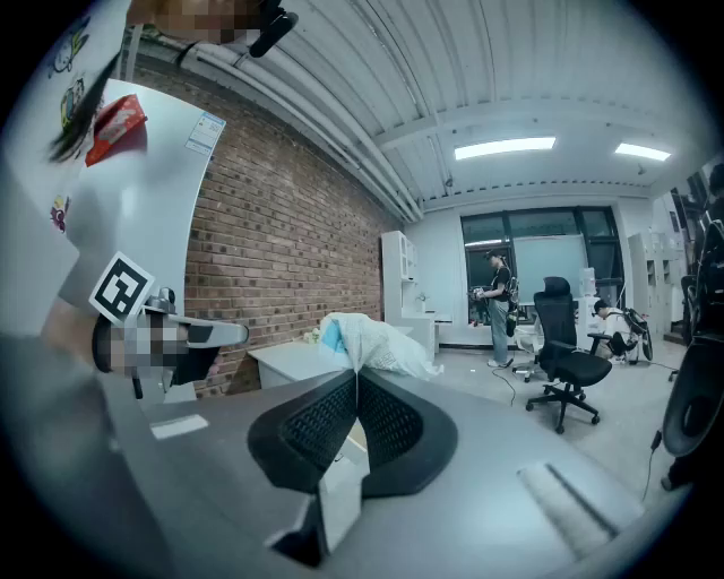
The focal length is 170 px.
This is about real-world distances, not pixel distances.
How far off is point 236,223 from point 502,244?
393.0 centimetres

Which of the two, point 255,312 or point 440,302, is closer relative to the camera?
point 255,312

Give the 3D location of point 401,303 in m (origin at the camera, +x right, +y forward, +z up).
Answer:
(0.525, 2.161, -0.198)

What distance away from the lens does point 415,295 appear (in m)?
2.78

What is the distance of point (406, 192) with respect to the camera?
7.398 ft

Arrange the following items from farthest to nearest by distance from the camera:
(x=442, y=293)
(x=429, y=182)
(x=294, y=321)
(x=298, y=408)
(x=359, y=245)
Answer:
(x=442, y=293) → (x=429, y=182) → (x=359, y=245) → (x=294, y=321) → (x=298, y=408)

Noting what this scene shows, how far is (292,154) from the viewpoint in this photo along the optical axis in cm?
114.8

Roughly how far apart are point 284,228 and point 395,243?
1.49m

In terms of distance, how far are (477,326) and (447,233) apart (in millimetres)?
1837

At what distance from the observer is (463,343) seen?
2.84 metres

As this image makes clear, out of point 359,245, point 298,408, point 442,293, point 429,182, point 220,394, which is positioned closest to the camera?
point 298,408

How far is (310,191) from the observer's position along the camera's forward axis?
133.2 centimetres

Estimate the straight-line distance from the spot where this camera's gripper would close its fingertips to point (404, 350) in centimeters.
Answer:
3.9

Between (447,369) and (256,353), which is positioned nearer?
(256,353)

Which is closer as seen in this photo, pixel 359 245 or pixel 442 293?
pixel 359 245

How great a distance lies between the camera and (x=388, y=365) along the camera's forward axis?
0.344 feet

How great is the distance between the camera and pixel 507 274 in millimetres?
1860

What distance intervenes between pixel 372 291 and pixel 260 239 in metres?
1.47

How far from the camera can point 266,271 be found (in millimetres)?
1014

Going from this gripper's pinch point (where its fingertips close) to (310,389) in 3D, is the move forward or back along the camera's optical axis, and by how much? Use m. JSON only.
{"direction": "back", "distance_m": 0.025}

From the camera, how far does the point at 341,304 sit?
1.63 meters

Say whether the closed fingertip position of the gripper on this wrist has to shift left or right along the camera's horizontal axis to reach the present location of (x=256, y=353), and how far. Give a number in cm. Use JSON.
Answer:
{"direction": "left", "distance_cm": 59.1}

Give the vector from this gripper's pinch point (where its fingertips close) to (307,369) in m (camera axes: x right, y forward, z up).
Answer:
(-0.232, 0.602, -0.312)

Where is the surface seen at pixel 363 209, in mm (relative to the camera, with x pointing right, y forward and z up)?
(43, 2056, 1000)

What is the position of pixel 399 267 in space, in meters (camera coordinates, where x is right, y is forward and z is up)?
(0.514, 2.175, 0.272)

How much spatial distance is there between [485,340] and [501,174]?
2917 mm

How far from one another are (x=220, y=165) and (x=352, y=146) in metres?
1.23
